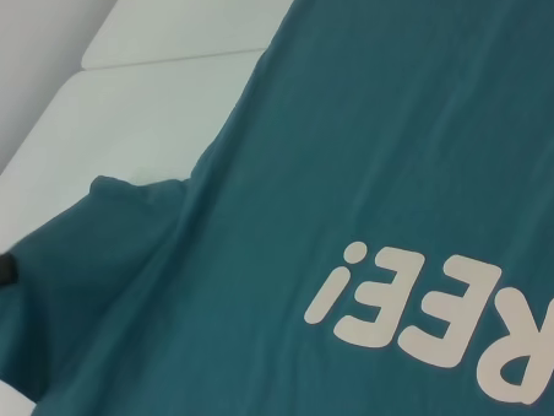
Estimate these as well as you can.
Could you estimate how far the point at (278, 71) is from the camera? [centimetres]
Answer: 54.7 cm
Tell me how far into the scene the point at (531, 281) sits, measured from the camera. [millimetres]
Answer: 323 mm
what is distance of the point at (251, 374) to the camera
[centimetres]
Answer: 39.3 cm
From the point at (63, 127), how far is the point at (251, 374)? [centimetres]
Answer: 44.3 cm
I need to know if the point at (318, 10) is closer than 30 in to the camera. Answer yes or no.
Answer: yes
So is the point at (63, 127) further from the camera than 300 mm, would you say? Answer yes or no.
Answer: yes
